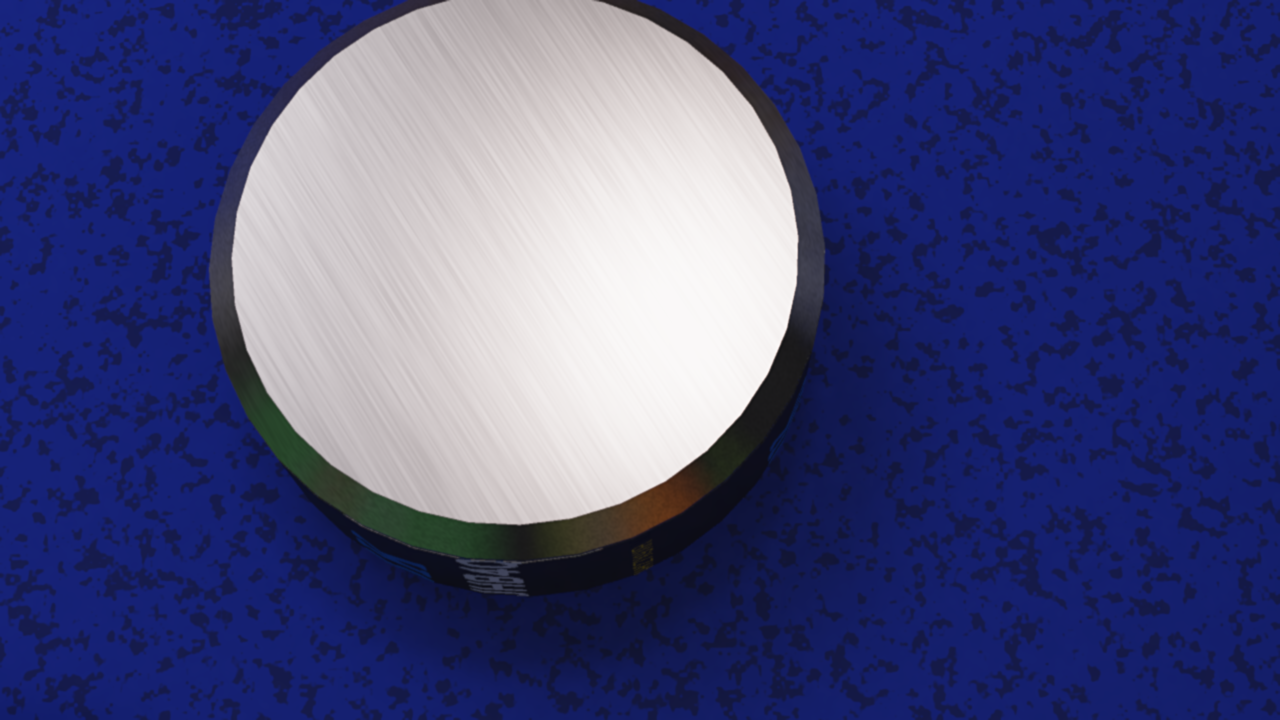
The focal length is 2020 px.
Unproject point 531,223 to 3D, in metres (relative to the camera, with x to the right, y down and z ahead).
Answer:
(-0.015, -0.019, 0.275)

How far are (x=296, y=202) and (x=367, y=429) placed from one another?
3.4 centimetres

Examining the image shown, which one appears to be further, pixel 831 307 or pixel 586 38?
pixel 831 307

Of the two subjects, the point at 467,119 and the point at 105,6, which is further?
the point at 105,6

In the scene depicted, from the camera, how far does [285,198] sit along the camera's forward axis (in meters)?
0.277

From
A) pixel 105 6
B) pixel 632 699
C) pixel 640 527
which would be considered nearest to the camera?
pixel 640 527

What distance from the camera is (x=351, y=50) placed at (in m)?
0.283

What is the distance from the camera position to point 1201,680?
29.1 cm

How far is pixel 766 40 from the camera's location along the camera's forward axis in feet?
1.054

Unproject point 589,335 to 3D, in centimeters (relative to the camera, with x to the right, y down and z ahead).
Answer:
(-0.7, -0.3, 27.1)

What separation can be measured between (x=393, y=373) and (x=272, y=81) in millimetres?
73

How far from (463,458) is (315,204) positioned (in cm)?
4.2

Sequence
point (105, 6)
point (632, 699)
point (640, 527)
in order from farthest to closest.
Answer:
point (105, 6), point (632, 699), point (640, 527)

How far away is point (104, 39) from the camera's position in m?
0.323

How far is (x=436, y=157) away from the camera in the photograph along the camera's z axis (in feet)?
0.913

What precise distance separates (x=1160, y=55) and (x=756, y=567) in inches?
4.13

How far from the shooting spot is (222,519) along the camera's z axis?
0.300m

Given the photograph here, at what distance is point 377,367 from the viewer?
270 mm

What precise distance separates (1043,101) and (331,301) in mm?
119

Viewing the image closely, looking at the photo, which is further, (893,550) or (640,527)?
(893,550)

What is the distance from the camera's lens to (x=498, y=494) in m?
0.265

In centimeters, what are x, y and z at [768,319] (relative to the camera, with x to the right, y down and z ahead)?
(1.7, -0.5, 27.1)

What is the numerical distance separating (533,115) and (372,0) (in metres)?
0.058
